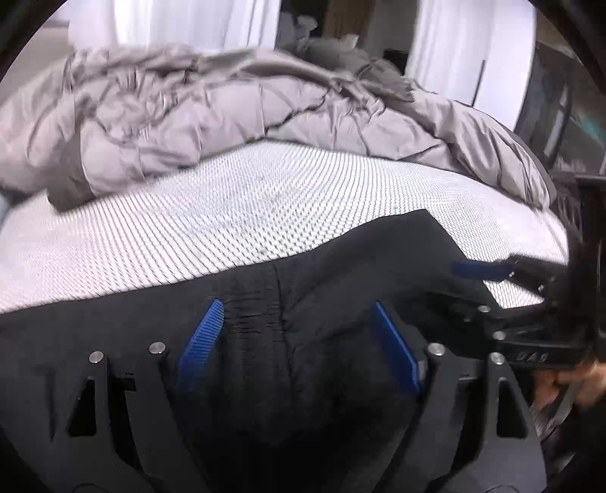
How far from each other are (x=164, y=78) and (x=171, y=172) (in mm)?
349

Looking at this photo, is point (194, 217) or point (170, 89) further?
point (170, 89)

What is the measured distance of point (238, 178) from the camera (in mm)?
395

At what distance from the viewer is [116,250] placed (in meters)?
0.242

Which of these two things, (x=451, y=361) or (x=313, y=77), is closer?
(x=451, y=361)

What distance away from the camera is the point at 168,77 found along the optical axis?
17.83 inches

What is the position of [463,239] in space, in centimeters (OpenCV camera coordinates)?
(30.5, -1.0, 34.4)

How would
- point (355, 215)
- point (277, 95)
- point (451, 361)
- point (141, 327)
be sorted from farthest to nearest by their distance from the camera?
point (277, 95) > point (355, 215) > point (141, 327) > point (451, 361)

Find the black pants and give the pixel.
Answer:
(287, 303)

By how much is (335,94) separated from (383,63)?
263 mm

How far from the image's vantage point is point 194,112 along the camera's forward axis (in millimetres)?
420

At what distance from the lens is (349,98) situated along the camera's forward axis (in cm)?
59.5

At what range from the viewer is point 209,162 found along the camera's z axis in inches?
16.94

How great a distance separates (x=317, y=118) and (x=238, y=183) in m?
0.325

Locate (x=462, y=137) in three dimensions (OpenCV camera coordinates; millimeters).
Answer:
(550, -354, 563)

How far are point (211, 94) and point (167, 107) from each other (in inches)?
4.26

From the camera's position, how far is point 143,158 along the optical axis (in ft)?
1.137

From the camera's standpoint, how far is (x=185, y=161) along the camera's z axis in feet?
1.309
